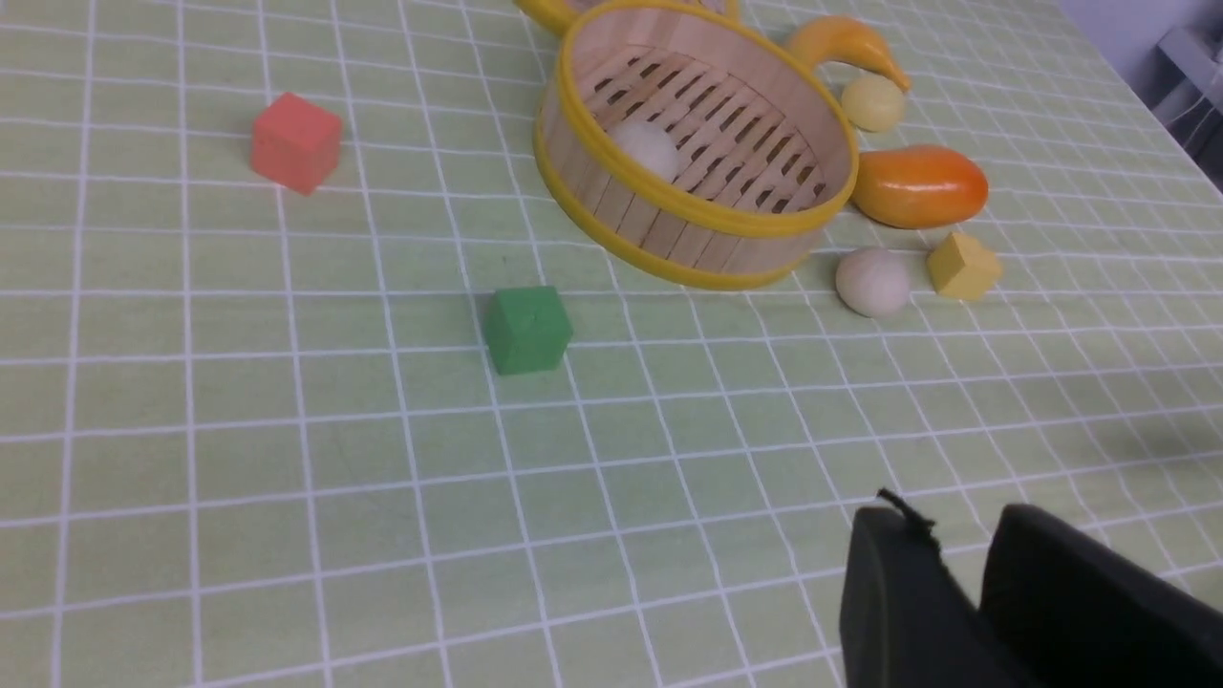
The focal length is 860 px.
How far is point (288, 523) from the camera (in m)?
0.404
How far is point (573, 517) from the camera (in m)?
0.459
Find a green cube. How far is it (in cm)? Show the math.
Position in the image: (525, 328)
Edges: (483, 335), (570, 324)
Span in the image = √((570 − 483)² + (335 − 324)²) = 88 px
Physical span ≈ 5.1 cm
Depth = focal length × physical span / span in the image = 860 × 5.1 / 88 = 49.8 cm
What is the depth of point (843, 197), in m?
0.594
